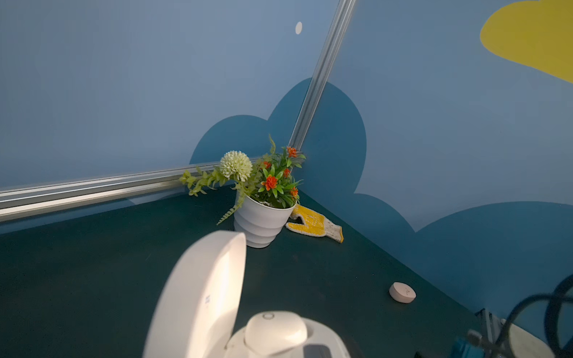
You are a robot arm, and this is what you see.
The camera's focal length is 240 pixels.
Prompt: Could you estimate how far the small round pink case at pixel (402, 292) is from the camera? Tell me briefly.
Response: Maybe 54.5 cm.

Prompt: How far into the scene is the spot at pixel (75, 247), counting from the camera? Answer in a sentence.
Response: The depth is 36.9 cm.

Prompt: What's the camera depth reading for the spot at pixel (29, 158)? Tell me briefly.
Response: Close to 35.1 cm.

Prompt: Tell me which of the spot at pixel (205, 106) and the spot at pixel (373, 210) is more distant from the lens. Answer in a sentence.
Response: The spot at pixel (373, 210) is further.

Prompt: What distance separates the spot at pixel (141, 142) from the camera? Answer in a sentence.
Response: The spot at pixel (141, 142) sits about 46.7 cm away.

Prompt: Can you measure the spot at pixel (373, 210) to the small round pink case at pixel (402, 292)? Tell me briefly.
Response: Estimated: 28.1 cm.

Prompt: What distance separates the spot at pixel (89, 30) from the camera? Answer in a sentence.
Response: It's 35.3 cm away.

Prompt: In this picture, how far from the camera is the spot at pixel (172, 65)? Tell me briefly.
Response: Maybe 45.7 cm.

